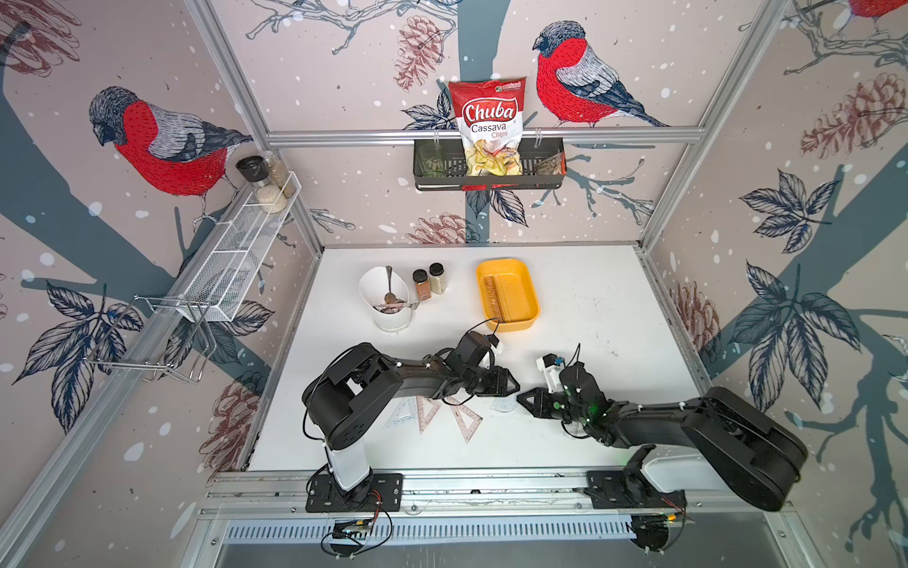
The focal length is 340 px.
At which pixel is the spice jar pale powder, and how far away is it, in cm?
(438, 279), 103.8 cm
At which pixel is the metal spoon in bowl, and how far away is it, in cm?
(390, 298), 103.0 cm
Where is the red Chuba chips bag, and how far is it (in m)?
(488, 113), 0.818 m
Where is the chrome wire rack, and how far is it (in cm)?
(161, 335), 59.7 cm
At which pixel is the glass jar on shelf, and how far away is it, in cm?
(279, 173), 86.1 cm
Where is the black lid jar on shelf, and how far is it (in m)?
(255, 169), 0.786 m
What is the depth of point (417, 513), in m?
0.725
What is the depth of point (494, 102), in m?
0.805
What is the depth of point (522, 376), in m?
0.931
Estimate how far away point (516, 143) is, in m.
0.881
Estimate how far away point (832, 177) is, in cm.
63.4
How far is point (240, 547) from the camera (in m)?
0.705
